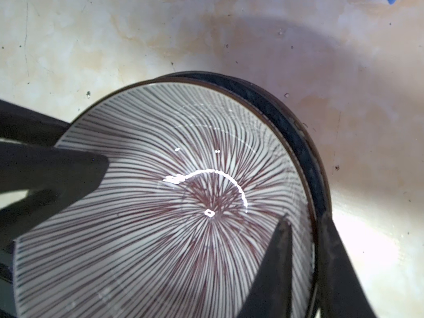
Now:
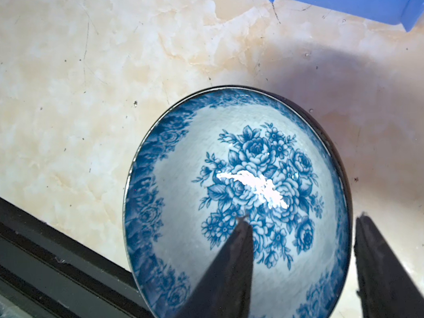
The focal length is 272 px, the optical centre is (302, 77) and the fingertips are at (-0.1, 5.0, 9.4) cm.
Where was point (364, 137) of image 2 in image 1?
[345, 121]
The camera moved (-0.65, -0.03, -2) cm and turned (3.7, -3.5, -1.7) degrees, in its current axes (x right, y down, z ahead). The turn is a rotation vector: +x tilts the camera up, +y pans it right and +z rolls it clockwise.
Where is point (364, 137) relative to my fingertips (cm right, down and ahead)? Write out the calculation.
Match in image 1: (345, 121)
Lens distortion: small
With the camera's turn undone = (345, 121) rotated by (-3.7, 3.5, 1.7) degrees = (361, 141)
Parallax in y = 141 − 137 = 4 px, too small to triangulate
Estimated depth ≈ 18.9 cm
Right of the camera ≈ 4.4 cm
Down from the camera ≈ 3.9 cm
From the fingertips = (right, down, depth) − fingertips = (4.4, 3.9, 18.9) − (-0.1, 5.0, 9.4) = (4.5, -1.1, 9.5) cm
Between the fingers? no
